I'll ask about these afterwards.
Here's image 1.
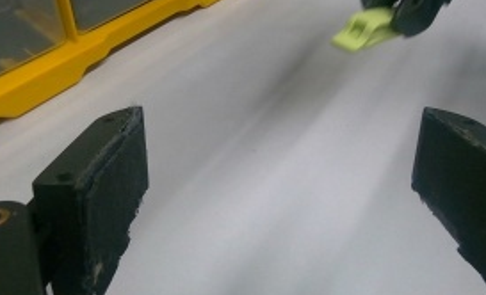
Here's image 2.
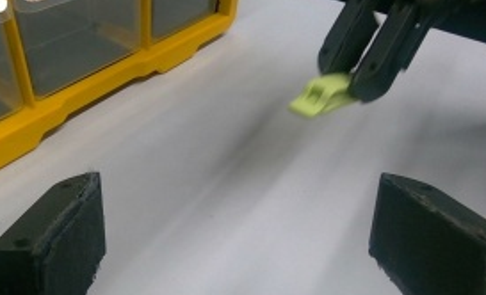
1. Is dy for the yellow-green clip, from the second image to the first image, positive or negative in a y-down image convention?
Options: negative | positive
negative
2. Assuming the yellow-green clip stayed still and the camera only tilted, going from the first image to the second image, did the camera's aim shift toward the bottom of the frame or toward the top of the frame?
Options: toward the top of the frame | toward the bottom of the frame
toward the top of the frame
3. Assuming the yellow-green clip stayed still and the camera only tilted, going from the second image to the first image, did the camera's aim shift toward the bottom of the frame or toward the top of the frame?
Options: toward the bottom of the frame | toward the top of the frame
toward the bottom of the frame
